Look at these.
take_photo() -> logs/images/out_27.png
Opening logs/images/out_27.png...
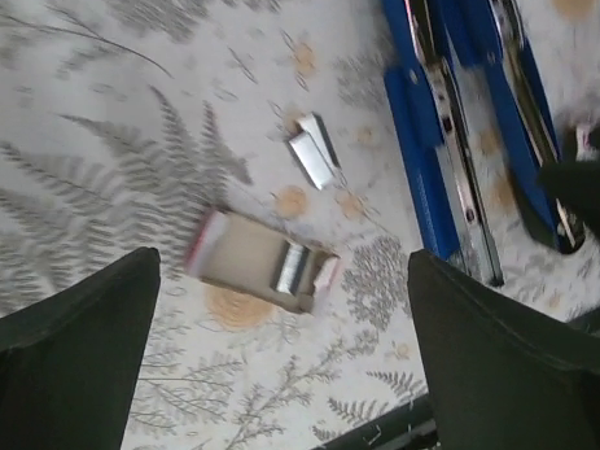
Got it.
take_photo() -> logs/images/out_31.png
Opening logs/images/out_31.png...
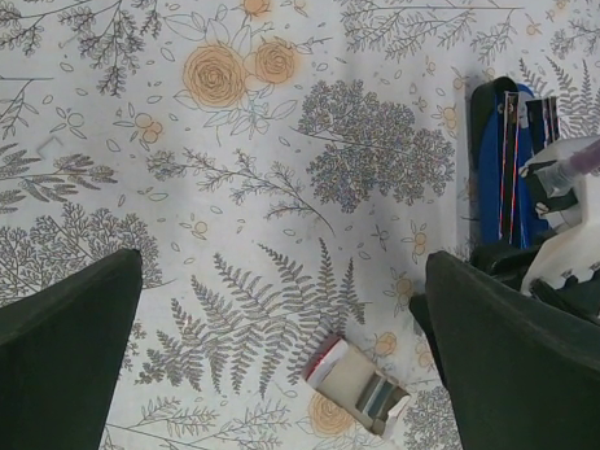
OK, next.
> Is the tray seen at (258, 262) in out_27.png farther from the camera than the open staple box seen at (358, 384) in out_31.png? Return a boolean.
False
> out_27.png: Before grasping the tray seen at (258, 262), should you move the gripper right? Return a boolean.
False
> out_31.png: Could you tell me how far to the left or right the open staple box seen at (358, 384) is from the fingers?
Right: 1.9 in
